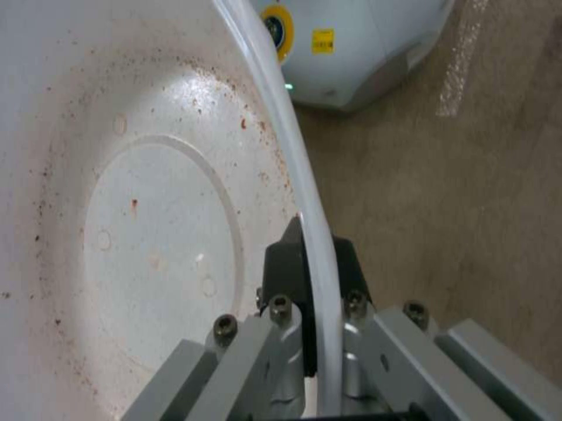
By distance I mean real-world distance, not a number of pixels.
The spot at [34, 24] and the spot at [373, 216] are 71 centimeters apart.
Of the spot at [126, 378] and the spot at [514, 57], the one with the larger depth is the spot at [514, 57].
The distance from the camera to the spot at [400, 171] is 71 centimeters.
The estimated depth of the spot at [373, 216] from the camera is 75 centimeters.
